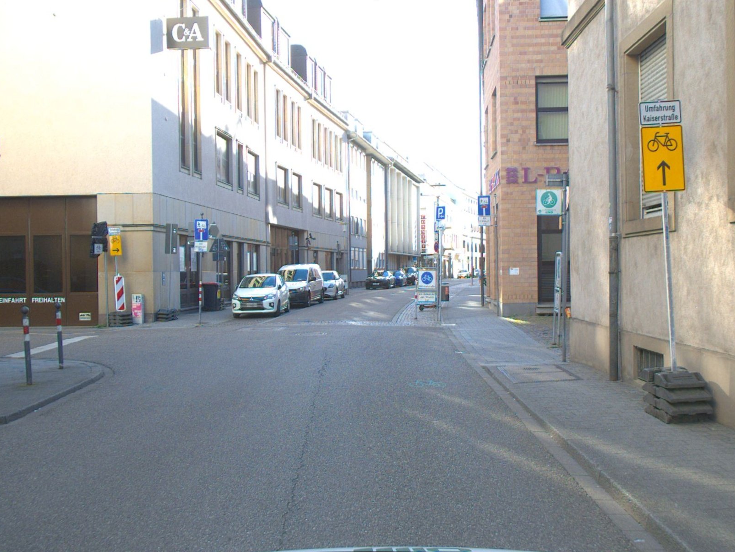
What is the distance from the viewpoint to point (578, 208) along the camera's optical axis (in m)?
12.0

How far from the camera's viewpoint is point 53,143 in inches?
951

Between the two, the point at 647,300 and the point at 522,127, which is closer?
the point at 647,300

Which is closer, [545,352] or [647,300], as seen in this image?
[647,300]

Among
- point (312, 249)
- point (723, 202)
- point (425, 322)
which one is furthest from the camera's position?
point (312, 249)

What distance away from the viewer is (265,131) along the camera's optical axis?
3920 cm

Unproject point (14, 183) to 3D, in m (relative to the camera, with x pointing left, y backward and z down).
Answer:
(11.50, -24.22, -2.86)

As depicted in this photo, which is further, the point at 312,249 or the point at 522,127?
the point at 312,249

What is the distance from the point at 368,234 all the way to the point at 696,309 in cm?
6090

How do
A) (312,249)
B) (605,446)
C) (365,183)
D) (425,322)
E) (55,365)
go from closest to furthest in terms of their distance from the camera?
(605,446) < (55,365) < (425,322) < (312,249) < (365,183)

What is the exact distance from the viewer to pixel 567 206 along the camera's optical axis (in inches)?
483

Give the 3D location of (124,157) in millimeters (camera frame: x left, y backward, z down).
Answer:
(7868, -24085, -3650)

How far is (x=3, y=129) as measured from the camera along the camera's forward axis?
23974 millimetres

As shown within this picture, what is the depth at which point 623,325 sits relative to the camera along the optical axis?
32.2ft

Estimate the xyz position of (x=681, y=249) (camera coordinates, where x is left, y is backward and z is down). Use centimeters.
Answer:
(-332, -781, -26)

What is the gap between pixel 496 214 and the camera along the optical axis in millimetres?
24115

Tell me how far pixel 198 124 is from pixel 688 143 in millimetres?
23940

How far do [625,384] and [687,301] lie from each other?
6.42 feet

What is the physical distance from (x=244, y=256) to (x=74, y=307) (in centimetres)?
1121

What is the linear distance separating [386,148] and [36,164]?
5588cm

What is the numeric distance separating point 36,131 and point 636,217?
2081 cm

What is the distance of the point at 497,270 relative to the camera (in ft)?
86.3

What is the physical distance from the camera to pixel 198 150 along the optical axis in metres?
28.8
